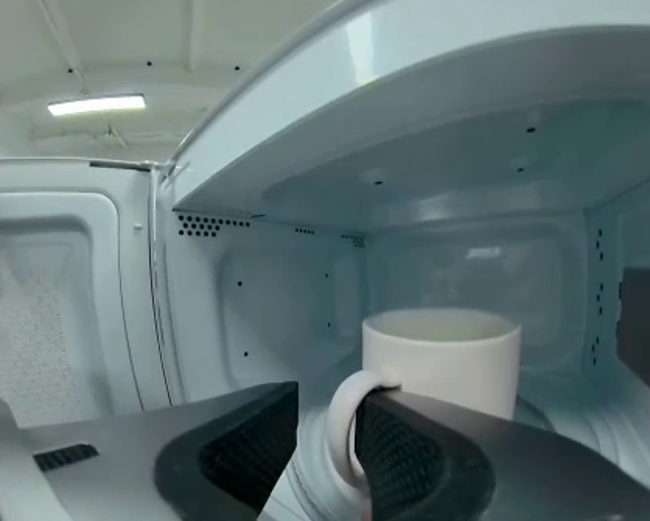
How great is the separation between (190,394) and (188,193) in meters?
0.140

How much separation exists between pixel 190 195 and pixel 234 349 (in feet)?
0.438

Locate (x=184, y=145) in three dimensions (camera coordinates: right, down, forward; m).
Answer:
(-0.085, -0.070, 0.124)

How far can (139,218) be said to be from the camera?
12.9 cm

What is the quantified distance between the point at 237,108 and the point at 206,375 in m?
0.174

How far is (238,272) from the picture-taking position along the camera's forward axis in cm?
20.0

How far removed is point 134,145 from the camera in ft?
9.331

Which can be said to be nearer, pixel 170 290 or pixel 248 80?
pixel 248 80

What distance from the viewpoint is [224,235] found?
176 millimetres

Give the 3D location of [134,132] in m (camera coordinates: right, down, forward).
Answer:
(-2.746, -1.877, 2.656)

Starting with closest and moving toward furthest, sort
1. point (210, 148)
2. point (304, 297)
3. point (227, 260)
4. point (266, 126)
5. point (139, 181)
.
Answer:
point (266, 126) → point (210, 148) → point (139, 181) → point (227, 260) → point (304, 297)

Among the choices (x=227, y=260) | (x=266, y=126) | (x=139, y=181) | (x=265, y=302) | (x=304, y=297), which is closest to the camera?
(x=266, y=126)

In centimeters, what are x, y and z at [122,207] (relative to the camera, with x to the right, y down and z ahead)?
(-12.8, -3.5, 12.1)

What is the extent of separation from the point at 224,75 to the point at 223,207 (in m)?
3.377

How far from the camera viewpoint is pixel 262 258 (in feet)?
0.727

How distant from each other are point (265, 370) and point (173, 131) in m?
3.969

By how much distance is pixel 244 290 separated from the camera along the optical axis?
206mm

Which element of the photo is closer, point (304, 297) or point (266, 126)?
point (266, 126)

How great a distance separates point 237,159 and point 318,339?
0.767 feet

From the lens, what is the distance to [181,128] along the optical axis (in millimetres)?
2932

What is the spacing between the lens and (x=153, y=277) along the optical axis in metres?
0.134

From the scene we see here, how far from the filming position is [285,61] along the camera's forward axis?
3.00 inches
